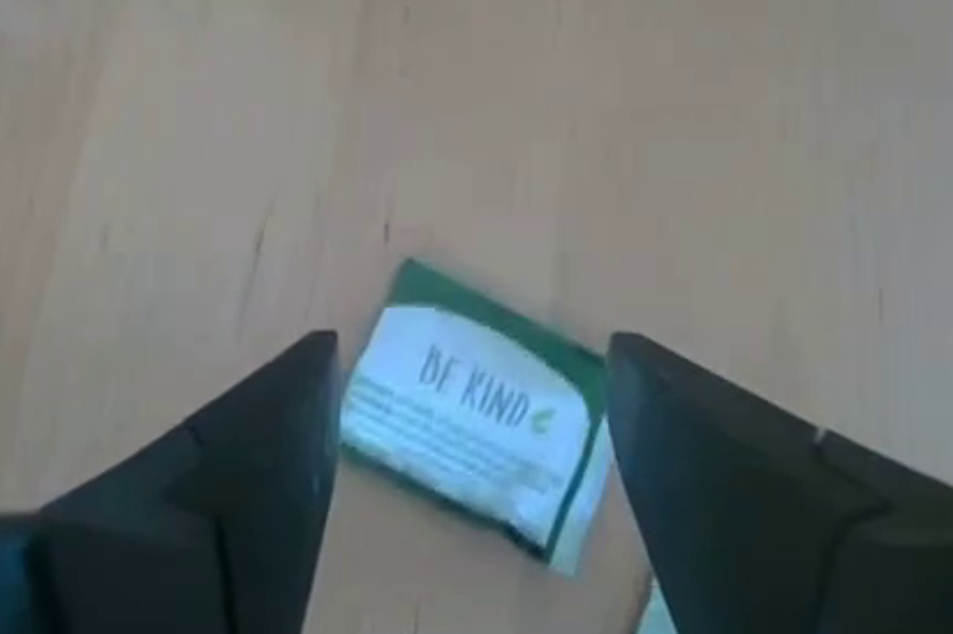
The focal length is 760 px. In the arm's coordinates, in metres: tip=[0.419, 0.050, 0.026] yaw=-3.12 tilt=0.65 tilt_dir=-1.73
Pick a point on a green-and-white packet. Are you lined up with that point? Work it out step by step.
Green-and-white packet: pixel (473, 403)
Going straight down, the gripper lands at: (430, 404)
Gap right in the image ≈ 0.008 m
Gap up in the image ≈ 0.001 m
Image right, in the arm's axes = (cos(yaw), sin(yaw)) = (cos(-3.12), sin(-3.12)) = (-1.000, -0.022)
Image up, in the arm's axes = (-sin(yaw), cos(yaw)) = (0.022, -1.000)
Move = gap right × image right + gap up × image up = 0.008 × (-1.000, -0.022) + 0.001 × (0.022, -1.000) = (-0.008, -0.001) m
Goal = tip + move = (0.419, 0.050) + (-0.008, -0.001) = (0.411, 0.049) m
Distance to move = √((-0.008)² + (-0.001)²) = 0.008 m
Lined up (within 0.02 m)? 0.008 < 0.02, so yes
